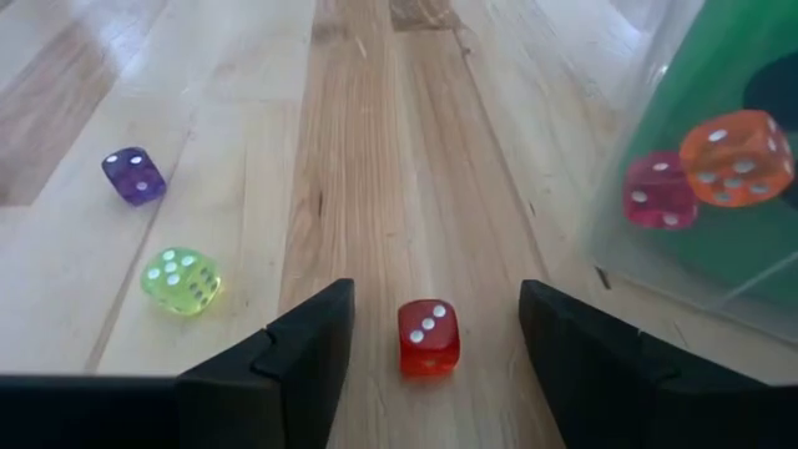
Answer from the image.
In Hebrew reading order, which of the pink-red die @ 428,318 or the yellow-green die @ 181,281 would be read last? the yellow-green die
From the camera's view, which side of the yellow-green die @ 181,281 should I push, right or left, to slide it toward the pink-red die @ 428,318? left
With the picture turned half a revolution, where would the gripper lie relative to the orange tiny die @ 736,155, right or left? right
